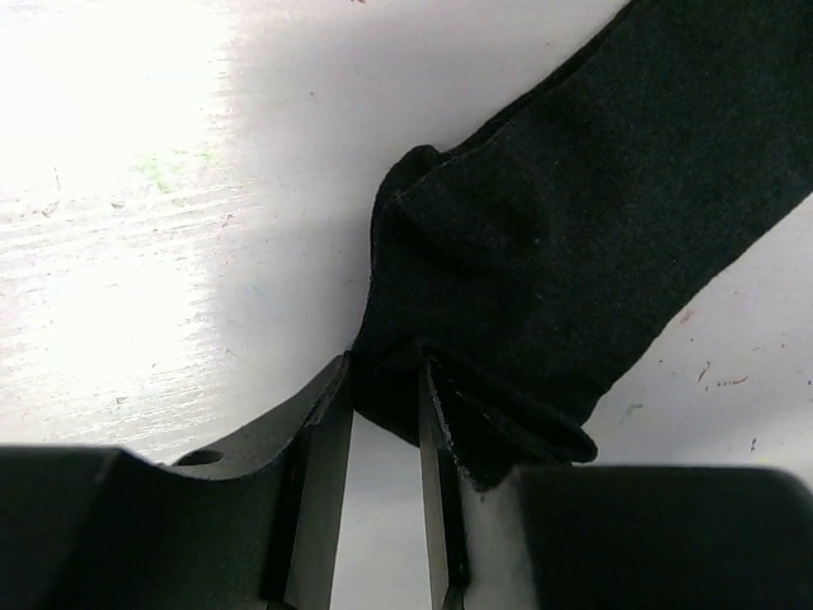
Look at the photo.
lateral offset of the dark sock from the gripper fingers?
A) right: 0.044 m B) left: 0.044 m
A)
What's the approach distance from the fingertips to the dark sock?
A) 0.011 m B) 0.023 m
B)
